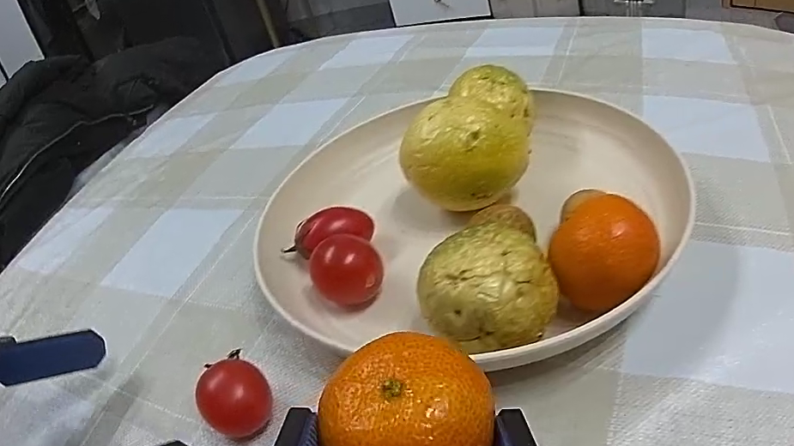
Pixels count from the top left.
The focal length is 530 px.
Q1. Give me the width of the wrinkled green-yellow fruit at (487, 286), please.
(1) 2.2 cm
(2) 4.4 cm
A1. 2

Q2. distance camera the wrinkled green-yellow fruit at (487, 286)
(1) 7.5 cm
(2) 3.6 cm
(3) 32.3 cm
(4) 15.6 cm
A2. 4

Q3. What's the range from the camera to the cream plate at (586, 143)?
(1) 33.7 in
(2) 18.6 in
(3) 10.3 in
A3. 3

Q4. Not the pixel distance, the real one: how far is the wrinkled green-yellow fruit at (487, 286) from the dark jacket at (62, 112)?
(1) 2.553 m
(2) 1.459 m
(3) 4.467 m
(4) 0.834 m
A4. 4

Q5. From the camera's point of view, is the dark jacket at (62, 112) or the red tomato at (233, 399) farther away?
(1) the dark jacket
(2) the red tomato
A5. 1

